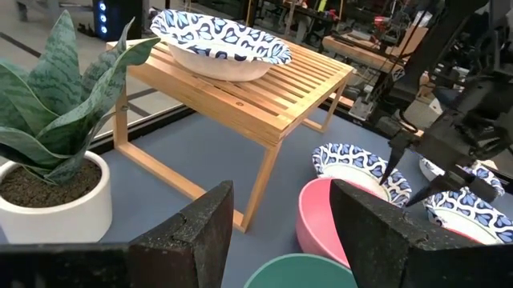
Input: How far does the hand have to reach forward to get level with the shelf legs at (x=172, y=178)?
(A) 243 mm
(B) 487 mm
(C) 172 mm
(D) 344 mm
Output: (A)
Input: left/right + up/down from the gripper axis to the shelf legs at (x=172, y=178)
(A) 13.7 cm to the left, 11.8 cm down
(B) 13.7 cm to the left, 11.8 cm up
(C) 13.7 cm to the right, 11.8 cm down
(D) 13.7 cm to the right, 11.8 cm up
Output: (A)
